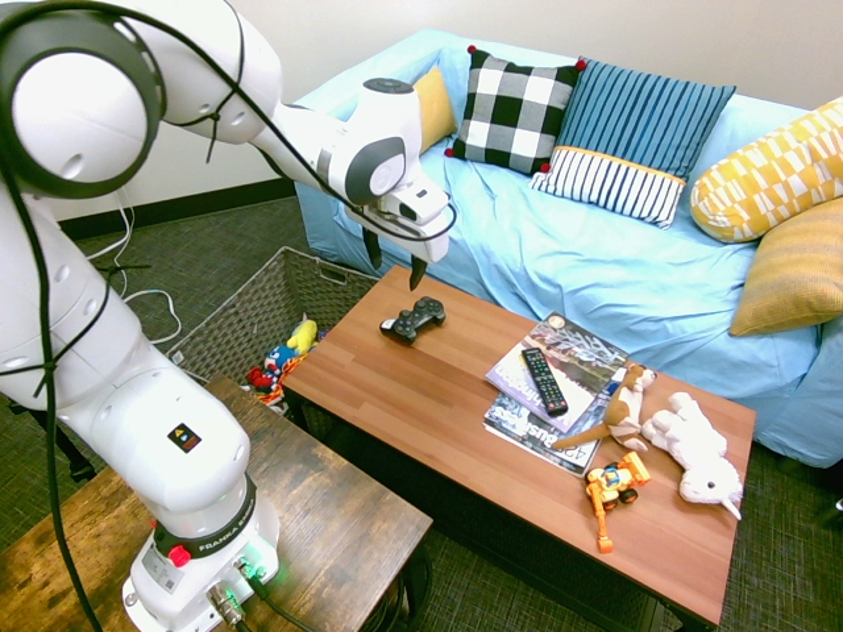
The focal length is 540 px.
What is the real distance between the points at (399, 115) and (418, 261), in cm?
25.7
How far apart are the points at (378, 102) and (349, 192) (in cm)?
12.5
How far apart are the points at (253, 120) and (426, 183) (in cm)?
38.1
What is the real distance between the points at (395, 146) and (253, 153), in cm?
24.2
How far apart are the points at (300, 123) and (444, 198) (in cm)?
23.4
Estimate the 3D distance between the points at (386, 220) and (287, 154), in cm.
20.9
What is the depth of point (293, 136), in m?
0.705
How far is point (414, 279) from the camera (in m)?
0.934
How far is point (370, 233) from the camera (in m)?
0.934
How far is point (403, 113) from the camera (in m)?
0.709
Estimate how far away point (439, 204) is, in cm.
80.5
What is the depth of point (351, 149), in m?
0.680
